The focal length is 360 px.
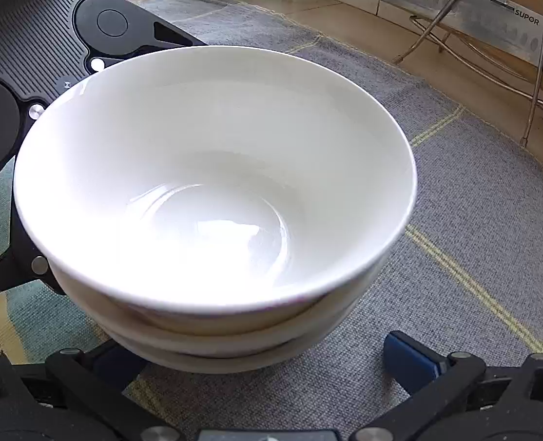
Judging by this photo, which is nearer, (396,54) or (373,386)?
(373,386)

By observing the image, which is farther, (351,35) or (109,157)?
(351,35)

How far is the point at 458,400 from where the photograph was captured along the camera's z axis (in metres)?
0.07

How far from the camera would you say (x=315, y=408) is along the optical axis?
0.427 ft

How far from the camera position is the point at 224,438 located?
0.05 meters

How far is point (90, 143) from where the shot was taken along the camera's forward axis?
107 millimetres

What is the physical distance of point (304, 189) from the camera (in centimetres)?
12.6

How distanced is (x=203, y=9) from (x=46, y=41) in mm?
325

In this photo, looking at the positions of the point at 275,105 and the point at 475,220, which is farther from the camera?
the point at 475,220

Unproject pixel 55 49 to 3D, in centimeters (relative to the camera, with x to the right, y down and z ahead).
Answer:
(-9.5, -7.7, 12.7)

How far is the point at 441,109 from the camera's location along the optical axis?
27.2cm

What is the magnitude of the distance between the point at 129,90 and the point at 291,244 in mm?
81

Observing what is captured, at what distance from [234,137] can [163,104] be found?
29mm

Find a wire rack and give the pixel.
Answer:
(541, 34)

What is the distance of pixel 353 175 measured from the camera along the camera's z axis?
0.358ft

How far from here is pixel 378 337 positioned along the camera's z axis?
15.0 cm

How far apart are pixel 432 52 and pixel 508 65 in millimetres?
119

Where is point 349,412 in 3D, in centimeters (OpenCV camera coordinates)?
(3.2, 7.6, 12.9)
